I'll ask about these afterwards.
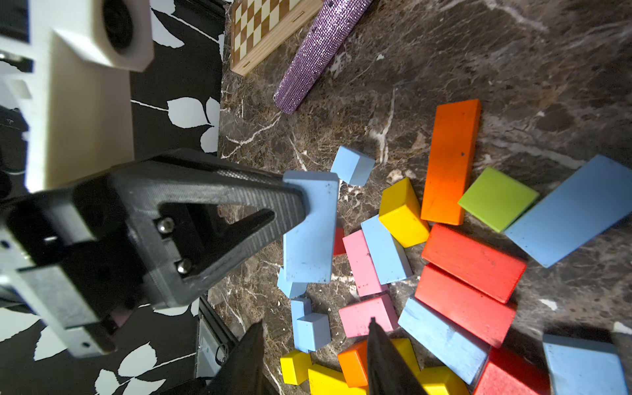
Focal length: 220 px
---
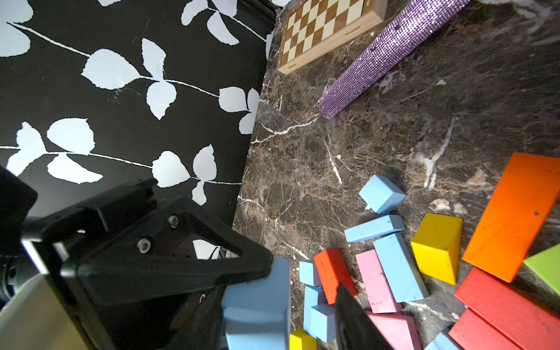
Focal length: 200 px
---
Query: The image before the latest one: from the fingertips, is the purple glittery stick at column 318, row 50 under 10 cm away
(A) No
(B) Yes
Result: (A)
